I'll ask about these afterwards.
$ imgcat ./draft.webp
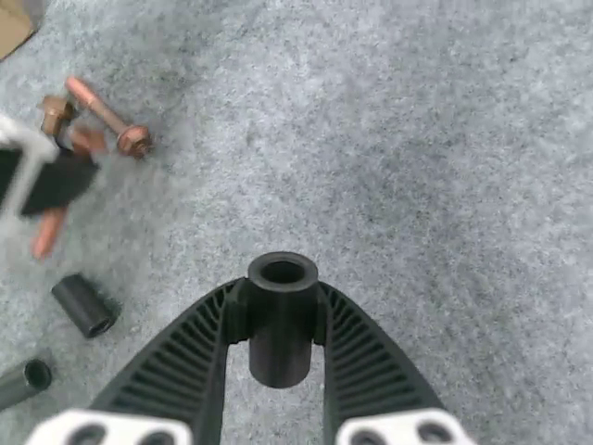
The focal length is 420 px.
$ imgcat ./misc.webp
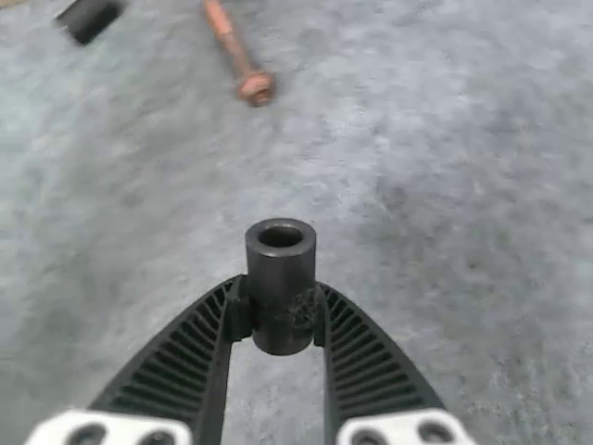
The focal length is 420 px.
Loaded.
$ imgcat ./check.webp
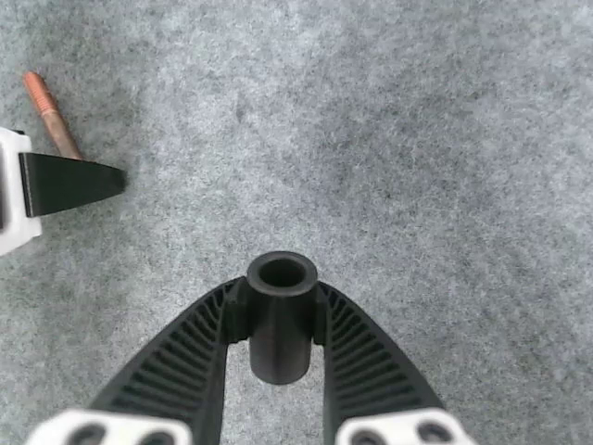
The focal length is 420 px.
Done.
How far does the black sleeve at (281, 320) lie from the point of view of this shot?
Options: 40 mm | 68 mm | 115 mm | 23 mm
115 mm
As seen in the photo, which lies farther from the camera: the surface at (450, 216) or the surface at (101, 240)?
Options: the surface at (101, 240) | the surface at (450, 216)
the surface at (101, 240)
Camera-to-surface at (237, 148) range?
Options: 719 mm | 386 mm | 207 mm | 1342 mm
207 mm
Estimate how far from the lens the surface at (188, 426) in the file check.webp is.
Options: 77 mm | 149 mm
77 mm
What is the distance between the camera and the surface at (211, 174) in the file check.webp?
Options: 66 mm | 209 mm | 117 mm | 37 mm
209 mm
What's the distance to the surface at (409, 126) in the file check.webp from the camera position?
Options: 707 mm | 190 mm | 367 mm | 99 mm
190 mm
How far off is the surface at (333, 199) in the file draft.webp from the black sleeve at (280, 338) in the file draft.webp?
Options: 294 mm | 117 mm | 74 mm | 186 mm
117 mm
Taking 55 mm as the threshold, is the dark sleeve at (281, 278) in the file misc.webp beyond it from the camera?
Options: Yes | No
Yes
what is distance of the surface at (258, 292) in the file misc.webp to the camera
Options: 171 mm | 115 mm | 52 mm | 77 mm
115 mm
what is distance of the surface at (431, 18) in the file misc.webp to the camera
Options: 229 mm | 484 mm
229 mm
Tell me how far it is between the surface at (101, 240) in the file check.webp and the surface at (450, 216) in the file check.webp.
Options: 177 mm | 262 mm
177 mm
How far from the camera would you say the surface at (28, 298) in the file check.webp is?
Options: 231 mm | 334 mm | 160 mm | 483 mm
231 mm
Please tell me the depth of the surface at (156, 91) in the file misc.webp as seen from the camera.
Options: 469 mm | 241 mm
241 mm
